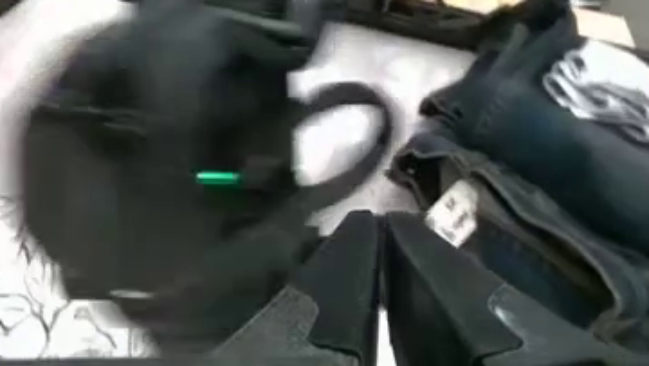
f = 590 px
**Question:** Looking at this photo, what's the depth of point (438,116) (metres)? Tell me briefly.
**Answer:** The estimated depth of point (438,116) from the camera is 0.550 metres.

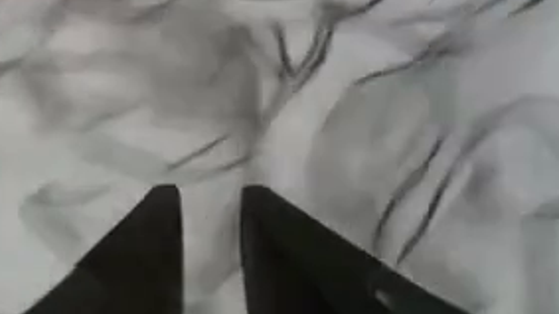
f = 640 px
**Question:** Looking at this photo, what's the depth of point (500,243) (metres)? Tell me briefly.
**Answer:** The estimated depth of point (500,243) from the camera is 0.180 metres.

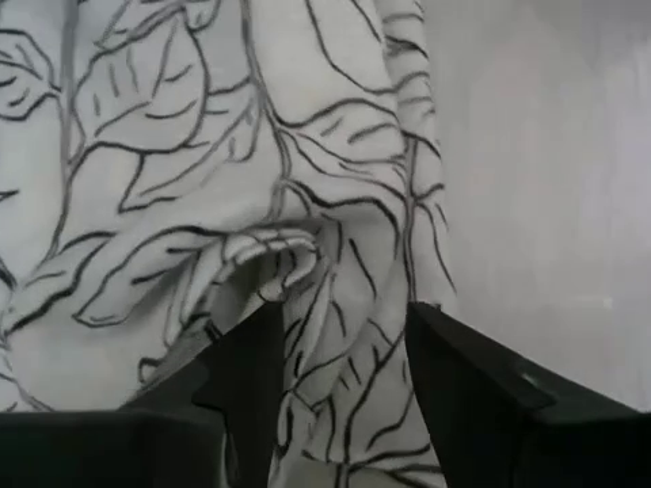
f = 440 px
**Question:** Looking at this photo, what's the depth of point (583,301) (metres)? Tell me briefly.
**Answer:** The estimated depth of point (583,301) from the camera is 0.146 metres.

